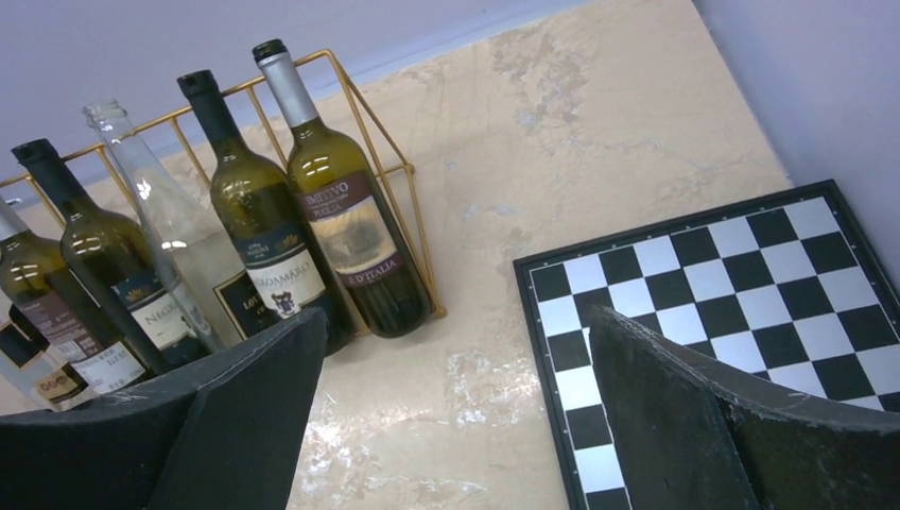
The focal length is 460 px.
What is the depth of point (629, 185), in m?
0.506
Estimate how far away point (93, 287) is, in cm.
45.2
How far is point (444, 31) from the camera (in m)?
0.645
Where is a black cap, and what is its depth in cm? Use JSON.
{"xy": [197, 84], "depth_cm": 39.2}
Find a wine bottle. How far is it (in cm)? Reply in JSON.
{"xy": [329, 170], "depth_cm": 40.1}
